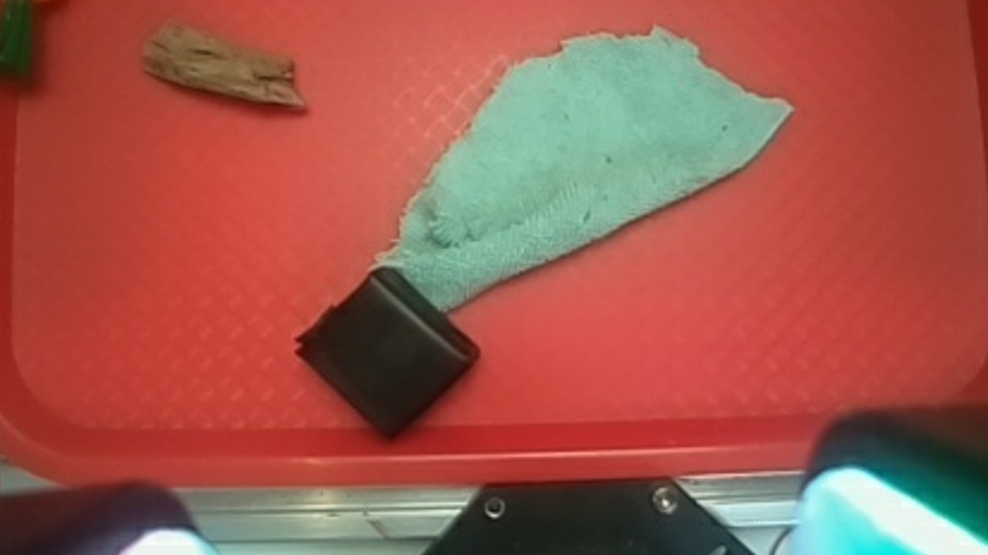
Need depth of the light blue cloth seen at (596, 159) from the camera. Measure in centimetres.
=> 29.1 centimetres
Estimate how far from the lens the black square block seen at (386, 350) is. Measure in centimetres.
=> 27.0 centimetres
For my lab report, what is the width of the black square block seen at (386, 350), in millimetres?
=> 47 millimetres
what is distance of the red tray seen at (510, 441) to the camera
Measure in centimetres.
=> 28.2 centimetres
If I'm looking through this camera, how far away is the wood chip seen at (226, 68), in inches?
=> 11.3 inches
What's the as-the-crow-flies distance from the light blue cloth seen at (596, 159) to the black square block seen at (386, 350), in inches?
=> 4.0 inches
